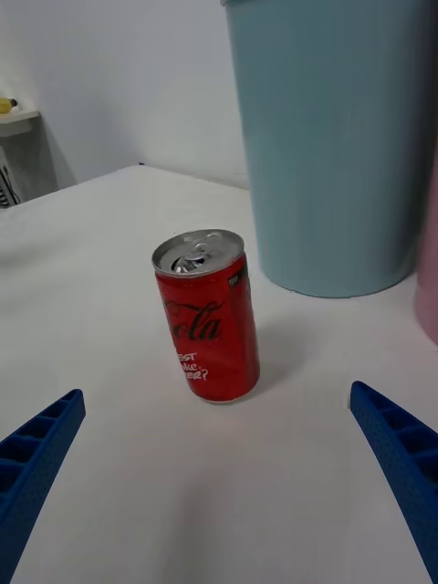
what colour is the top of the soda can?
silver

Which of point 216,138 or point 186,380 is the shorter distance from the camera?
Point 186,380

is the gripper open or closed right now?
The gripper is open.

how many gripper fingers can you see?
two

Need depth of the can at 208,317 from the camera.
19.4cm

